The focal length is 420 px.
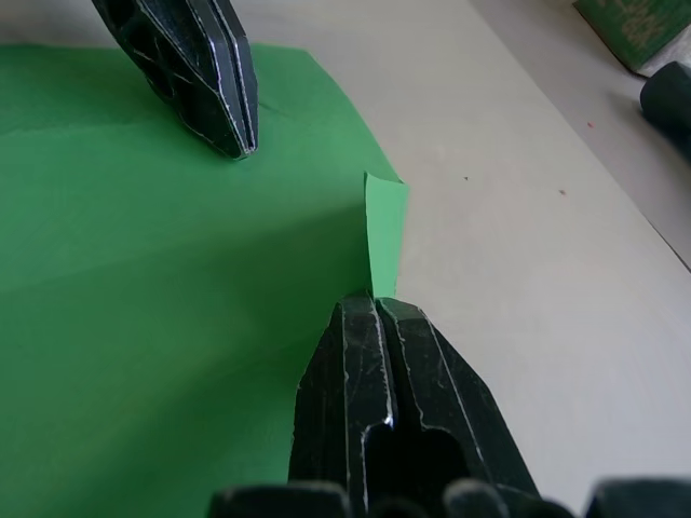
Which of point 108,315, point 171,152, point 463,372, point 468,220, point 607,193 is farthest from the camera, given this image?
point 607,193

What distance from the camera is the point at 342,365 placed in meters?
0.066

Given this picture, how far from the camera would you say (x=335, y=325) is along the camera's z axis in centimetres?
7.7

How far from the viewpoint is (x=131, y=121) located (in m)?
0.124

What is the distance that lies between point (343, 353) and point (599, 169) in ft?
0.758

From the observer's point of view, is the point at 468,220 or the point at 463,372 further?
the point at 468,220

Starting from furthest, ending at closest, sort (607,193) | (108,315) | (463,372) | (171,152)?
1. (607,193)
2. (171,152)
3. (108,315)
4. (463,372)

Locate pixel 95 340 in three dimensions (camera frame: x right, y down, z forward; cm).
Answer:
(-5.4, 1.8, 9.1)

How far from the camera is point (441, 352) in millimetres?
70

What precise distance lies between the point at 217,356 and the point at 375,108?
0.393 feet

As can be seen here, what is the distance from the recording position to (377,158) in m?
0.158

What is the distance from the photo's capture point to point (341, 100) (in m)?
0.166

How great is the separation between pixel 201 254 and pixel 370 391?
0.219ft

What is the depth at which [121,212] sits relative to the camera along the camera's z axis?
0.356ft

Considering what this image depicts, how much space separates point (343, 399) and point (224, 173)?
88 mm

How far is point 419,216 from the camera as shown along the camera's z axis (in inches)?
5.89

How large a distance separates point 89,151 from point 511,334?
0.456ft

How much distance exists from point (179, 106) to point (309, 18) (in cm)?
9.5

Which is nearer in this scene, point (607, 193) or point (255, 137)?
point (255, 137)

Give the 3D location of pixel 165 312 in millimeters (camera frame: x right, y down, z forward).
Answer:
(-42, 13, 98)

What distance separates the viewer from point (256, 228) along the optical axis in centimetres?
12.2

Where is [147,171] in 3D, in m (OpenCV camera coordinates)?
(-0.056, -0.024, 0.118)

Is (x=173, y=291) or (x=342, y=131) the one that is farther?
(x=342, y=131)
